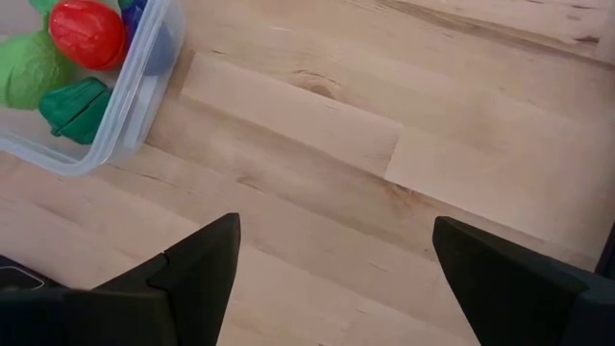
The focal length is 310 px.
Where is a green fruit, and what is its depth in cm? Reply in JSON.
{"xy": [35, 67], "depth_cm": 25.0}
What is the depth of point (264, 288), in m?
0.257
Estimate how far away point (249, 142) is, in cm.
26.4
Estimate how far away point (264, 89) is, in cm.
26.4
